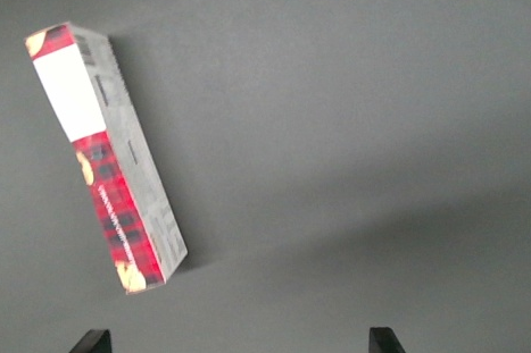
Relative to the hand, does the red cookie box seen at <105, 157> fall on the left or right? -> From what I can see, left.
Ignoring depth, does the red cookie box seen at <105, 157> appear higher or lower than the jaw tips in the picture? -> In the picture, the red cookie box seen at <105, 157> appears higher than the jaw tips.
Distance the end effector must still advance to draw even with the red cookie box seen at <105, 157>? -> The red cookie box seen at <105, 157> is 9 inches ahead.
